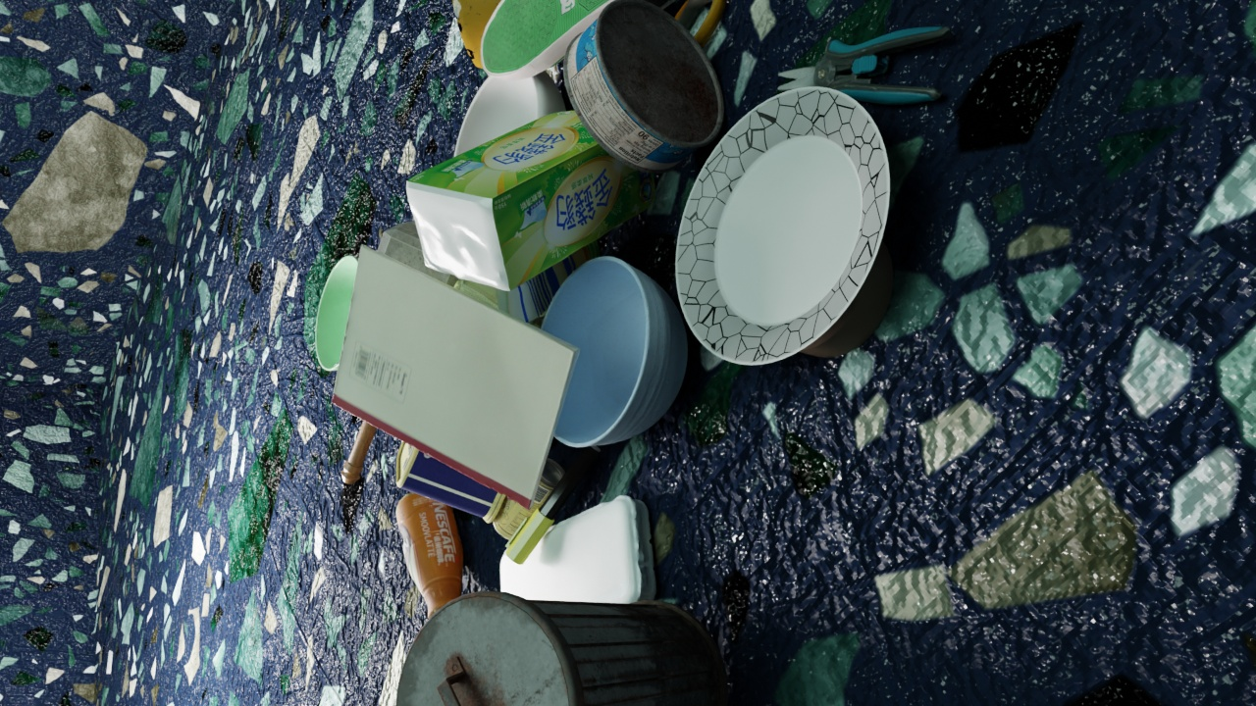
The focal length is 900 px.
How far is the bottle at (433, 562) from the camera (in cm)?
92.4
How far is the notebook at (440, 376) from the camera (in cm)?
73.7
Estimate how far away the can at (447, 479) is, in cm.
86.0
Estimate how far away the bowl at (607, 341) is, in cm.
72.2
